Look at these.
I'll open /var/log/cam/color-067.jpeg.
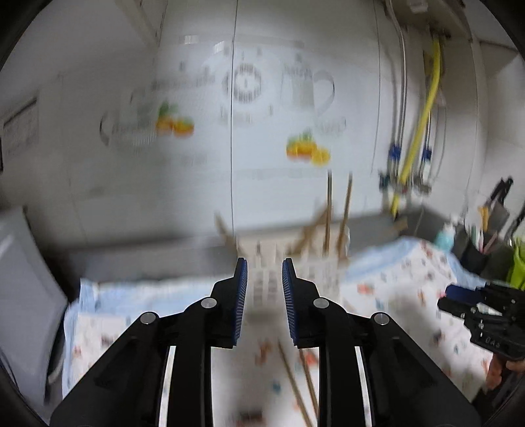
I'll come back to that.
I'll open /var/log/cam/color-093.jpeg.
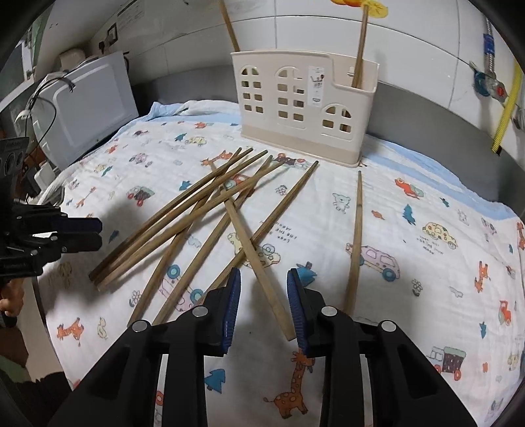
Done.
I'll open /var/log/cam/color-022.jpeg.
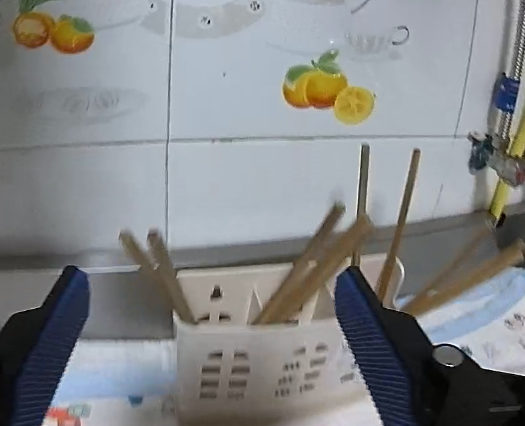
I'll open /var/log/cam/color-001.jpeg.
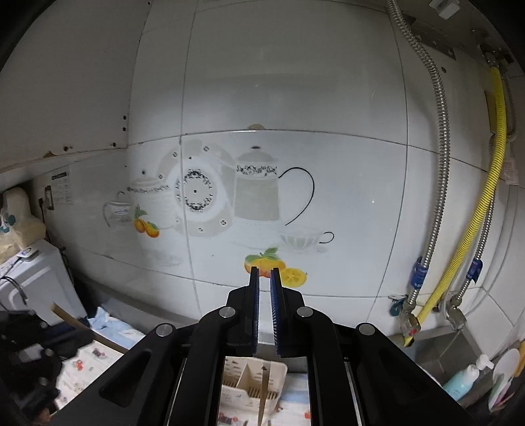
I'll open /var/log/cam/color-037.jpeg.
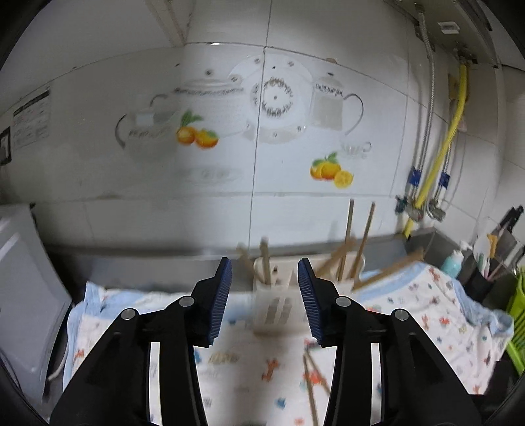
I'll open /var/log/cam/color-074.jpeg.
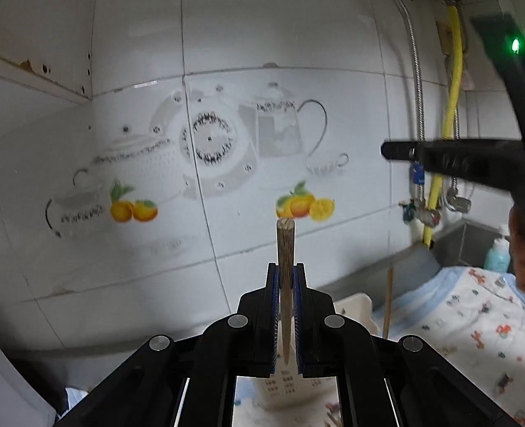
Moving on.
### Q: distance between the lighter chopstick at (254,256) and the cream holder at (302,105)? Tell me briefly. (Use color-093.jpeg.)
Roughly 19.0 cm in a straight line.

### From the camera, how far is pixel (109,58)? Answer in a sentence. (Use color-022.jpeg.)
The depth is 28.7 cm.

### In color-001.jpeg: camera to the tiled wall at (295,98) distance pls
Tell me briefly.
Depth: 22.8 cm.

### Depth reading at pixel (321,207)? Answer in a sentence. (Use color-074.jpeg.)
It's roughly 39.3 cm from the lens.

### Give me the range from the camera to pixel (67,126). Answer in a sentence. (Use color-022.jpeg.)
Its depth is about 30.1 cm.

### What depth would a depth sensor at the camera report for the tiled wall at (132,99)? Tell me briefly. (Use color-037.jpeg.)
About 22.5 cm.

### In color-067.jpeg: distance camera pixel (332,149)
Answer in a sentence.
It's about 38.3 cm away.

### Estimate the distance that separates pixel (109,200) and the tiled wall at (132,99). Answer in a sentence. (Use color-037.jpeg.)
I'd say 18.2 cm.

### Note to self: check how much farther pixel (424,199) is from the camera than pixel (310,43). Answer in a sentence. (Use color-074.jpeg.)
My estimate is 11.3 cm.

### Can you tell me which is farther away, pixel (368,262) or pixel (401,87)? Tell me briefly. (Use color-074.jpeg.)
Probably pixel (368,262).

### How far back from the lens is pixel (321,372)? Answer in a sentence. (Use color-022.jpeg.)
I'd say 32.6 cm.

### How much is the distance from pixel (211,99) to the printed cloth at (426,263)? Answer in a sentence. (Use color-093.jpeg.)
It's about 49.6 cm.

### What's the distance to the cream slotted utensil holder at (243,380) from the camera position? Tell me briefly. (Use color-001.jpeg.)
Approximately 26.1 cm.

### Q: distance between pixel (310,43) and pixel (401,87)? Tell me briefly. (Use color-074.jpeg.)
20.4 cm or so.

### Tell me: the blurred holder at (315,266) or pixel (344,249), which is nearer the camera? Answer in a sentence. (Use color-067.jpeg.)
That would be the blurred holder at (315,266).

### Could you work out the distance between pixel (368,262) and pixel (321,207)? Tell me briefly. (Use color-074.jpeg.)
~17.3 cm

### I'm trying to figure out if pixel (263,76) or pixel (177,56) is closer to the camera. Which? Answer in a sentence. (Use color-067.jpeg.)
The nearer one is pixel (177,56).

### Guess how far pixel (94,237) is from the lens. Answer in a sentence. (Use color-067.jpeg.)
That's 30.6 cm.

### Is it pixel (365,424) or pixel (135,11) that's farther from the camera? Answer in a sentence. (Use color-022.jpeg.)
Pixel (365,424) is more distant.

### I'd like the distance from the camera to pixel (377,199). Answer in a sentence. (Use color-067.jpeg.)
I'd estimate 48.6 cm.

